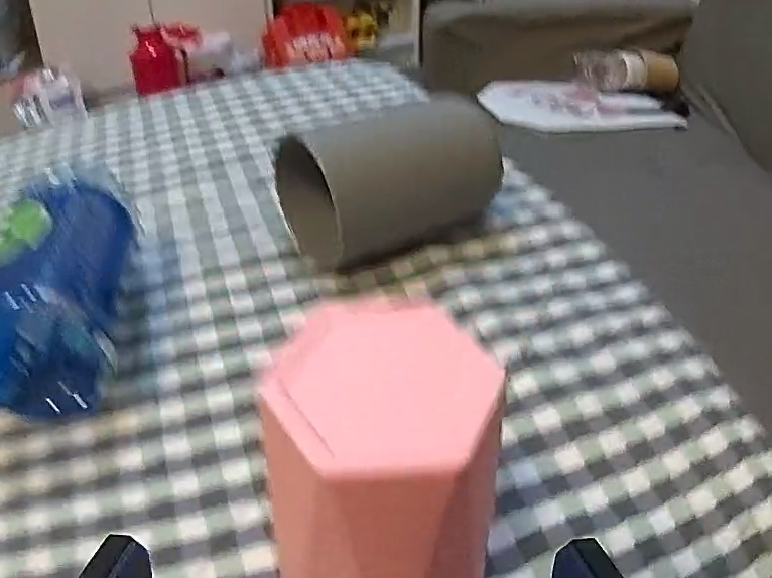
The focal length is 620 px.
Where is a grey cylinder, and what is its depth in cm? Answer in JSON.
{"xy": [370, 184], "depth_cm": 26.4}
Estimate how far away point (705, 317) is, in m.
0.58
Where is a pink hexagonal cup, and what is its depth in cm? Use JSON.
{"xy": [381, 403], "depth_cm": 12.4}
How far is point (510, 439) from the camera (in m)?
0.23
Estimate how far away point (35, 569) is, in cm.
19.7
